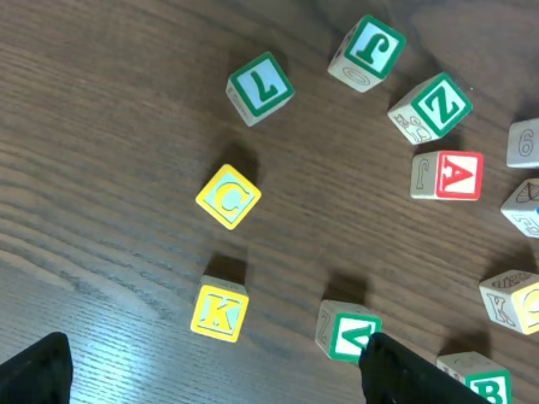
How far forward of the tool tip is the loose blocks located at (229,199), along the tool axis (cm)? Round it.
15cm
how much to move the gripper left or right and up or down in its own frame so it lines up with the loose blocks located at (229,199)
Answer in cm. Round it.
1cm to the right / 2cm down
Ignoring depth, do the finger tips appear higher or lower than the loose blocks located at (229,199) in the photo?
lower
